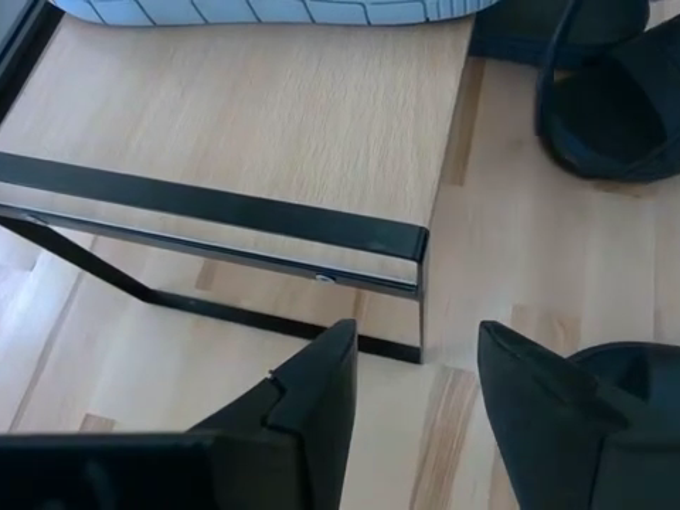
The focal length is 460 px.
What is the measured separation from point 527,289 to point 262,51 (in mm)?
216

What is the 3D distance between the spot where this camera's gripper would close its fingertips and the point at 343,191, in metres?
0.08

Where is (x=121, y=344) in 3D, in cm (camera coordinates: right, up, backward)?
(-15.5, -6.4, -33.8)

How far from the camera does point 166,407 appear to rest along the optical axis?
31.5 centimetres

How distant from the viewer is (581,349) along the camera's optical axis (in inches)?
10.43

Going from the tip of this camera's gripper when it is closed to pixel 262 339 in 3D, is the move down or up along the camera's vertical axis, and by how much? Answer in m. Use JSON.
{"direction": "down", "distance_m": 0.038}

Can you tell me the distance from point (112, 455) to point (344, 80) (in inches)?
7.12

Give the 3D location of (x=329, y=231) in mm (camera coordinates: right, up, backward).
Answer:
(-3, 7, -134)

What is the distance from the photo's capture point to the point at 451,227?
32.3 centimetres

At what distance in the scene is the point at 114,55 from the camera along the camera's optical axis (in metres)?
0.22

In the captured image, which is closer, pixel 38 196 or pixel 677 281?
pixel 38 196

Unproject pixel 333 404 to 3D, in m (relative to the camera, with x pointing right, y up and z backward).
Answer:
(-0.001, -0.025, -0.077)

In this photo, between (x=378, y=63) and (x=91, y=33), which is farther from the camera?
(x=91, y=33)

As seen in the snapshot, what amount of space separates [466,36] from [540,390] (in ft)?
0.55

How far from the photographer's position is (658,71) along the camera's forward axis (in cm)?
28.1

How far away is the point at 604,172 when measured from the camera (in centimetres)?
29.6

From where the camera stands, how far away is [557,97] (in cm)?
31.7

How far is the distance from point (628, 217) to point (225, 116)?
27.1 cm

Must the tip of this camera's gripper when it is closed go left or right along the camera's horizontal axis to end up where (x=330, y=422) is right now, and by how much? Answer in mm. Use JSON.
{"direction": "left", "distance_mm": 20}

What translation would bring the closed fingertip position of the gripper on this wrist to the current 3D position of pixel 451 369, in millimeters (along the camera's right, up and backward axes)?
(53, -53, -182)

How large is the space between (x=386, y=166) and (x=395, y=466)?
193 mm

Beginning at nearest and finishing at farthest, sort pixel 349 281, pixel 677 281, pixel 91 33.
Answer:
pixel 349 281 < pixel 91 33 < pixel 677 281

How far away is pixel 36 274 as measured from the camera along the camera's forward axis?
1.225 ft

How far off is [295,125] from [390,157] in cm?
4.3

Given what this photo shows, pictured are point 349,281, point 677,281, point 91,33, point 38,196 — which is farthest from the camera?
point 677,281

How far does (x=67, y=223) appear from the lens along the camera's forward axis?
19.9cm

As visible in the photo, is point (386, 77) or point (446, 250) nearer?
point (386, 77)
